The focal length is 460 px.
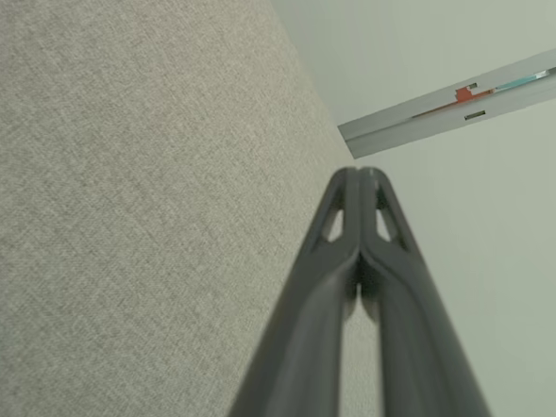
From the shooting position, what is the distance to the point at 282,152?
33.1cm

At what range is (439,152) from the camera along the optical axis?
776mm

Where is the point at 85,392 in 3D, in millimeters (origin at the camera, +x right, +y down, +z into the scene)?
(-67, 64, 179)

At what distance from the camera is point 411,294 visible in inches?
2.74

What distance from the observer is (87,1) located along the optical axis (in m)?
0.216

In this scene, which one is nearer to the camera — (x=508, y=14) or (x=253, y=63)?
(x=253, y=63)

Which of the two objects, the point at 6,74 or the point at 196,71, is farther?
the point at 196,71

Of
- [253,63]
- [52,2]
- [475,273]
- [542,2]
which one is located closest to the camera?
[52,2]

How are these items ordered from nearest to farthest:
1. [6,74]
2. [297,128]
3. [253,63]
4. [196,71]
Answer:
1. [6,74]
2. [196,71]
3. [253,63]
4. [297,128]

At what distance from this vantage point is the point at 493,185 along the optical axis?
0.783 meters

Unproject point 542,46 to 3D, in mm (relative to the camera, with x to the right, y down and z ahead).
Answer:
(400, -244, 628)

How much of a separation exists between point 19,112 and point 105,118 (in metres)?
0.036

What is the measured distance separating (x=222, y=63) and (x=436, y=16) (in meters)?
0.489

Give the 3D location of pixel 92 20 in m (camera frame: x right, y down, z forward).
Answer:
(-0.085, -0.087, 0.216)

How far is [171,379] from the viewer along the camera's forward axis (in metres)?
0.209

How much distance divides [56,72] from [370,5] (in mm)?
585

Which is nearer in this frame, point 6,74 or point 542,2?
point 6,74

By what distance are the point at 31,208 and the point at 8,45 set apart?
0.063 m

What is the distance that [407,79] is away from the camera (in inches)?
28.24

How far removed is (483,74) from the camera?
2.218 feet

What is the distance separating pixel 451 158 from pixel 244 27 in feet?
1.814

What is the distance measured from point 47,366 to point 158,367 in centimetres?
4.6

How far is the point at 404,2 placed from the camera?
0.650 metres
